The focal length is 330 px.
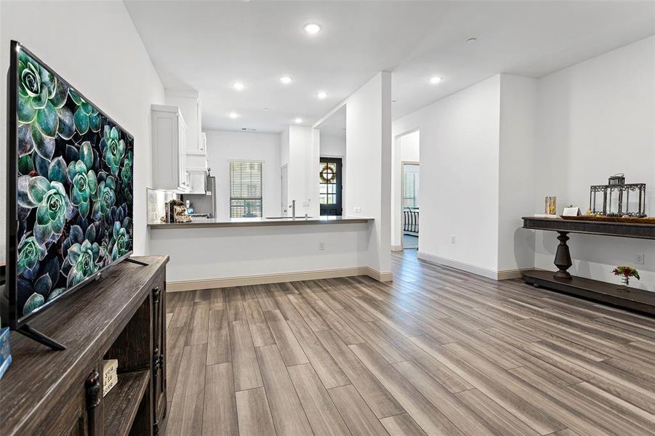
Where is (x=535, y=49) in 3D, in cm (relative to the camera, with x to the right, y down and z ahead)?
(243, -197, 381)

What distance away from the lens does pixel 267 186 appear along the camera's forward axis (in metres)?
8.46

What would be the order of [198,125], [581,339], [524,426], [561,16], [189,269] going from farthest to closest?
[198,125] > [189,269] > [561,16] > [581,339] > [524,426]

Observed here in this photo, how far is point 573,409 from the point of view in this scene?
1741mm

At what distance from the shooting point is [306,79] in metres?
4.61

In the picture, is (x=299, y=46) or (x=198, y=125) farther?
(x=198, y=125)

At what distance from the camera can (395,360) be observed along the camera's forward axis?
2.29 metres

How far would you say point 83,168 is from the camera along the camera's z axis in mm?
1120

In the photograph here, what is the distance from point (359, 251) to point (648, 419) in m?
3.50

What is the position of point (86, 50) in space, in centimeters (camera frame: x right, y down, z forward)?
(-149, -104, 202)

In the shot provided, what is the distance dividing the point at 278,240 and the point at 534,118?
410cm

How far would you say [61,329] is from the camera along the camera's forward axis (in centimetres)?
81

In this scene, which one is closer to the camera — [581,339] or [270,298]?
[581,339]

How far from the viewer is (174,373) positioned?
2.12 metres

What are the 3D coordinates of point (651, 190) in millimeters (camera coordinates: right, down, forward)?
(3466, -300, 3490)

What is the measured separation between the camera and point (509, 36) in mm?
3492

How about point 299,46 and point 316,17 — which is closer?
point 316,17

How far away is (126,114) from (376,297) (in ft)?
10.2

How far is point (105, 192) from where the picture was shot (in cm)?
134

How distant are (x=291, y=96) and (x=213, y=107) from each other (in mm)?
1606

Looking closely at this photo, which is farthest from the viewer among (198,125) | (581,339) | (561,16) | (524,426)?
(198,125)

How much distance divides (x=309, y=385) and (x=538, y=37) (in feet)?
13.5

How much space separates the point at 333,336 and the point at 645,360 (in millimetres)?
2206
